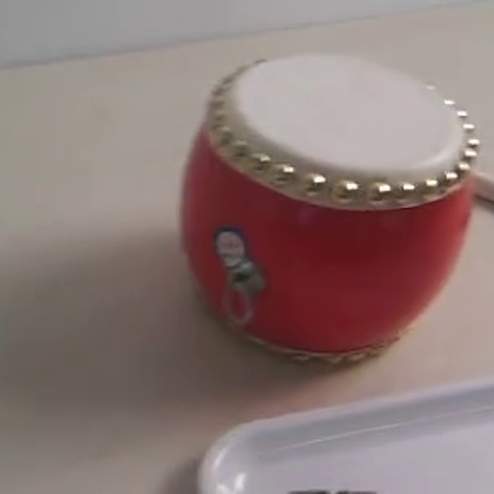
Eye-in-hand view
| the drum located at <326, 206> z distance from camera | 33.9 cm |
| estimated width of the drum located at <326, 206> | 12.8 cm |
